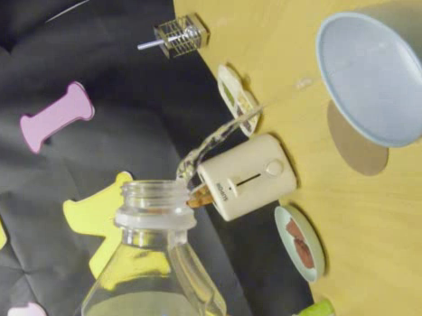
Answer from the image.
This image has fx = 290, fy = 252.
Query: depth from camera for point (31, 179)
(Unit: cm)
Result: Approx. 86 centimeters.
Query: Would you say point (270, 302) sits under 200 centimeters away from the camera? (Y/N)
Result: Y.
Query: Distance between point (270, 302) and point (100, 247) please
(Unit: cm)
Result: Approx. 57 centimeters.
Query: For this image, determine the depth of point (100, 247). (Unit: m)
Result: Approx. 0.84 meters.
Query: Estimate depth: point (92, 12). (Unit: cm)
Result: Approx. 88 centimeters.
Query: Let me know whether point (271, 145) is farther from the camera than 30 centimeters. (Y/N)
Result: Y.
